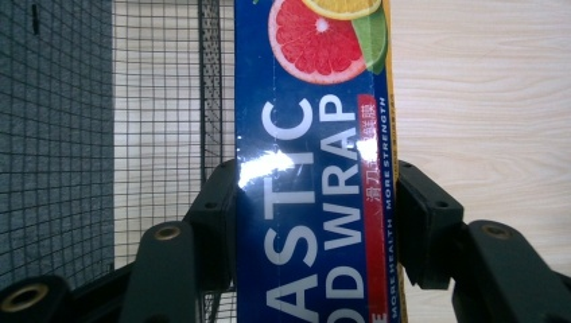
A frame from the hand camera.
Question: what is distance of the spot at pixel (x=449, y=26) to the camera
Answer: 15.6 inches

Question: Looking at this photo, is the spot at pixel (x=419, y=267) farther from the camera than the spot at pixel (x=412, y=131)?
Answer: no

Question: Is the box near (x=313, y=135) at less than 5 inches from the camera?
Answer: yes

